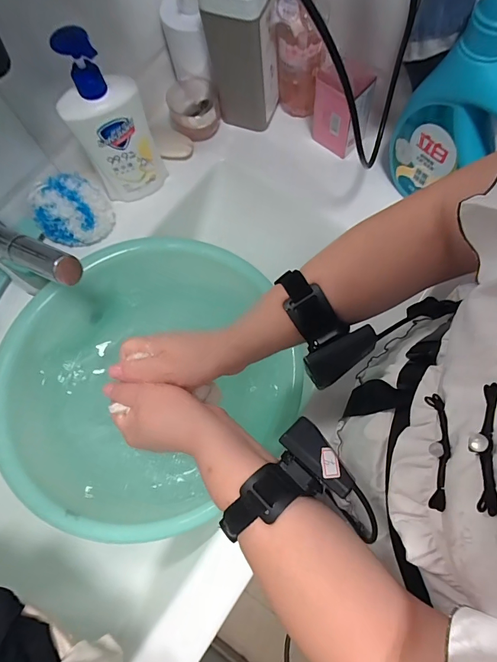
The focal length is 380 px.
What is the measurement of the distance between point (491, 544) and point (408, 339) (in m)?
0.222

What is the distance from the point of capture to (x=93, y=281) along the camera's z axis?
1.725 ft

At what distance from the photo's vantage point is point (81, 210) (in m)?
0.507

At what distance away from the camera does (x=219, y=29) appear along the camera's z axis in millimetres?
476

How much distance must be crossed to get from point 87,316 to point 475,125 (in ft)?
1.742

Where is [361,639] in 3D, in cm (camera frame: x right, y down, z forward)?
(6.9, 18.9, 21.0)

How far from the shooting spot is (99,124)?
1.490ft

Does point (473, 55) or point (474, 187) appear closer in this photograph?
point (474, 187)

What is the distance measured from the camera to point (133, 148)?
50.1 cm

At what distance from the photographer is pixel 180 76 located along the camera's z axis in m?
0.586

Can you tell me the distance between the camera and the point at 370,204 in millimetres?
550

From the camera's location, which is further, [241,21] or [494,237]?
[241,21]

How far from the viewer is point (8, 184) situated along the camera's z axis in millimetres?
512

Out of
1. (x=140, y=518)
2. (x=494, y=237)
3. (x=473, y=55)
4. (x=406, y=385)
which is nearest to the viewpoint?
(x=494, y=237)

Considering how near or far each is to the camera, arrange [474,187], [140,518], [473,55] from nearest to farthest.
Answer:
[474,187], [473,55], [140,518]

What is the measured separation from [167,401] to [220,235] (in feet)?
1.283

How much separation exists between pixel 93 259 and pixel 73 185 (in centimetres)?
9.1

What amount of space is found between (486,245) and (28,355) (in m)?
0.505

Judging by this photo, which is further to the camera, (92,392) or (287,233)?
(287,233)

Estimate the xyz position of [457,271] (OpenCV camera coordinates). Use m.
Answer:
(0.188, -0.052, 0.324)

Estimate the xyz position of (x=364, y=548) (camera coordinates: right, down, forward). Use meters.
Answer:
(0.086, 0.162, 0.261)

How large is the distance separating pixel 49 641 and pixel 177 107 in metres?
0.677

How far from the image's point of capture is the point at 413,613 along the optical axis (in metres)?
0.224
